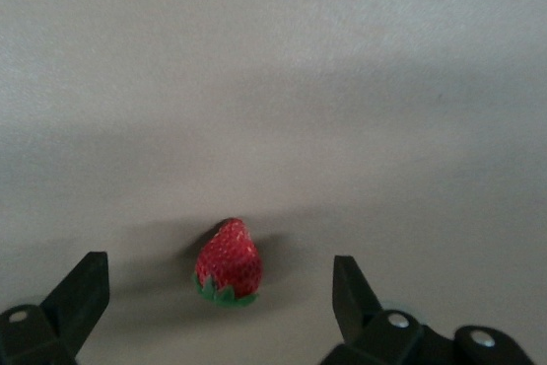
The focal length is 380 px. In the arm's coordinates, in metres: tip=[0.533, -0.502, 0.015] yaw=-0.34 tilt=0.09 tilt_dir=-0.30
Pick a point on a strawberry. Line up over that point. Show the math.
Strawberry: at (228, 271)
Spot straight below the gripper: (221, 277)
Error right in the image ≈ 0.002 m
Error up in the image ≈ 0.003 m
Image right, in the arm's axes = (cos(yaw), sin(yaw)) = (cos(-0.34), sin(-0.34)) = (0.943, -0.333)
Image up, in the arm's axes = (-sin(yaw), cos(yaw)) = (0.333, 0.943)
Move = error right × image right + error up × image up = 0.002 × (0.943, -0.333) + 0.003 × (0.333, 0.943) = (0.003, 0.002) m
Goal = tip + move = (0.533, -0.502) + (0.003, 0.002) = (0.536, -0.500) m
Distance to move = √(0.003² + 0.002²) = 0.004 m
Lined up before the move (within 0.02 m)? 0.004 < 0.02, so yes
